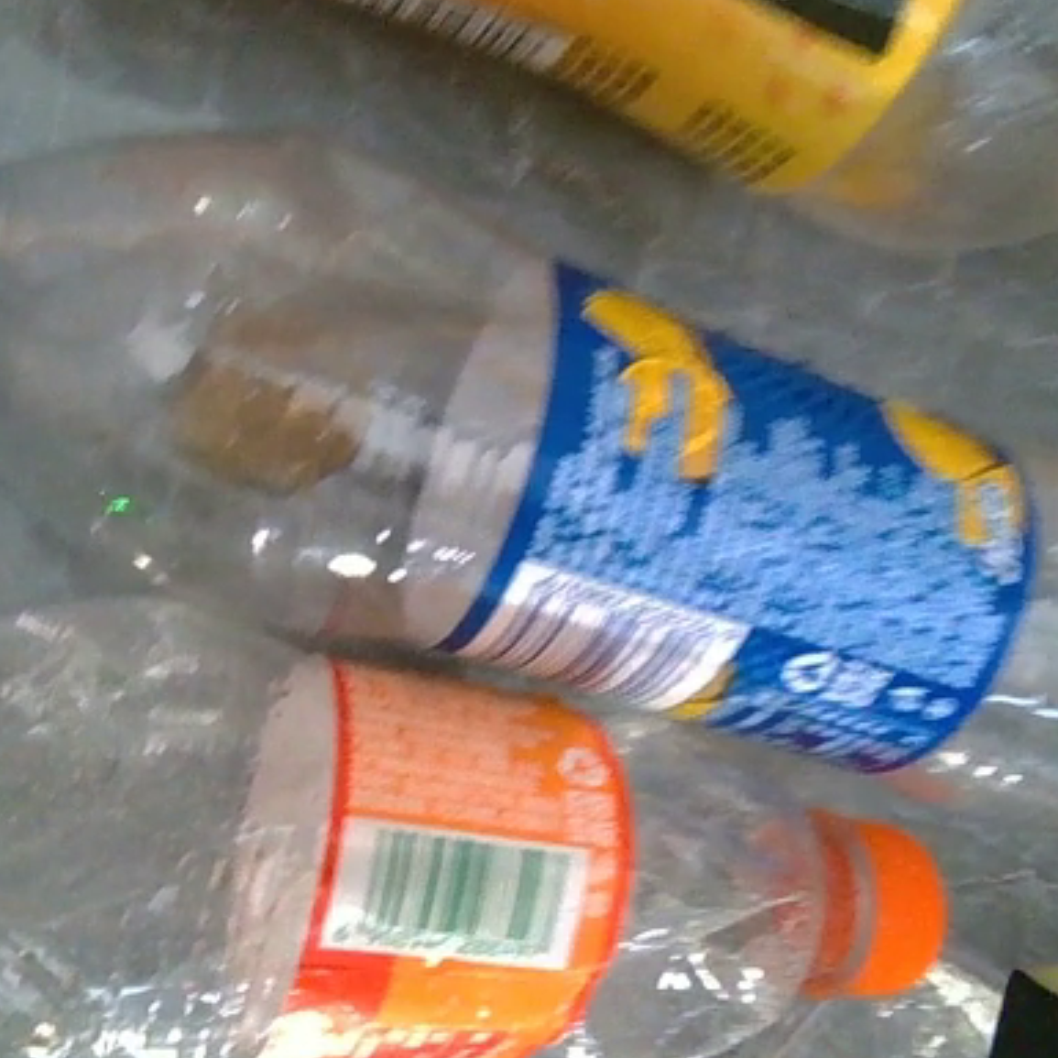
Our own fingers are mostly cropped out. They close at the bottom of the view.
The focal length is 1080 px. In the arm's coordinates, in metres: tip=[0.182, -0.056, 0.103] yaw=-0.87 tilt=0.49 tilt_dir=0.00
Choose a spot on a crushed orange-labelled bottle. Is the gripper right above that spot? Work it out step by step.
Crushed orange-labelled bottle: pixel (449, 888)
Where the gripper would land: (373, 890)
Gap right in the picture ≈ 0.010 m
Gap up in the picture ≈ -0.001 m
Picture right, in the arm's axes = (cos(yaw), sin(yaw)) = (cos(-0.87), sin(-0.87)) = (0.645, -0.764)
Picture up, in the arm's axes = (-sin(yaw), cos(yaw)) = (0.764, 0.645)
Move = gap right × picture right + gap up × picture up = 0.010 × (0.645, -0.764) + (-0.001) × (0.764, 0.645) = (0.006, -0.008) m
New position = tip + move = (0.182, -0.056) + (0.006, -0.008) = (0.188, -0.064) m
Length of the move = √(0.006² + (-0.008)²) = 0.010 m
Lined up (within 0.02 m)? 0.010 < 0.02, so yes
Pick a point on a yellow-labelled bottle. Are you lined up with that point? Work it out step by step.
Yellow-labelled bottle: pixel (696, 50)
Where the gripper would land: (373, 890)
Gap right in the picture ≈ 0.051 m
Gap up in the picture ≈ 0.109 m
Picture right, in the arm's axes = (cos(yaw), sin(yaw)) = (cos(-0.87), sin(-0.87)) = (0.645, -0.764)
Picture up, in the arm's axes = (-sin(yaw), cos(yaw)) = (0.764, 0.645)
Move = gap right × picture right + gap up × picture up = 0.051 × (0.645, -0.764) + 0.109 × (0.764, 0.645) = (0.116, 0.031) m
New position = tip + move = (0.182, -0.056) + (0.116, 0.031) = (0.298, -0.025) m
Length of the move = √(0.116² + 0.031²) = 0.120 m
Lined up (within 0.02 m)? 0.120 ≥ 0.02, so no
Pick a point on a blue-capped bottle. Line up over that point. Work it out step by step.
Blue-capped bottle: pixel (751, 572)
Where the gripper would land: (373, 890)
Gap right in the picture ≈ 0.051 m
Gap up in the picture ≈ 0.038 m
Picture right, in the arm's axes = (cos(yaw), sin(yaw)) = (cos(-0.87), sin(-0.87)) = (0.645, -0.764)
Picture up, in the arm's axes = (-sin(yaw), cos(yaw)) = (0.764, 0.645)
Move = gap right × picture right + gap up × picture up = 0.051 × (0.645, -0.764) + 0.038 × (0.764, 0.645) = (0.062, -0.014) m
New position = tip + move = (0.182, -0.056) + (0.062, -0.014) = (0.244, -0.070) m
Length of the move = √(0.062² + (-0.014)²) = 0.064 m
Lined up before moving (within 0.02 m)? 0.064 ≥ 0.02, so no
